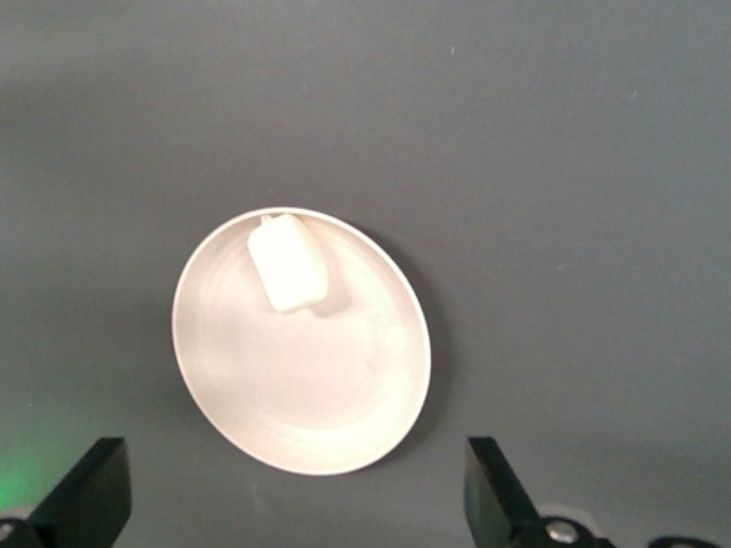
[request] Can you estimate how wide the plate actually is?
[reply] The plate measures 19.7 centimetres across.
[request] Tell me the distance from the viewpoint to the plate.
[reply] The camera sees the plate at a depth of 43.1 centimetres.
